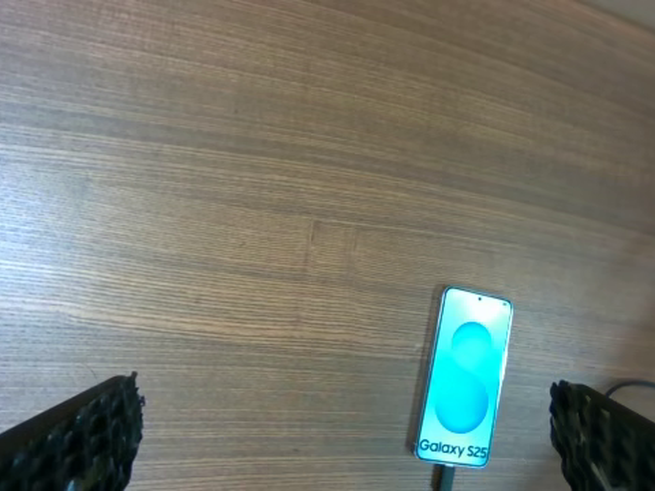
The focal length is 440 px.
L/R of the phone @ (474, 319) w.r.t. gripper	Right
forward end effector travel left to the phone	25.1 cm
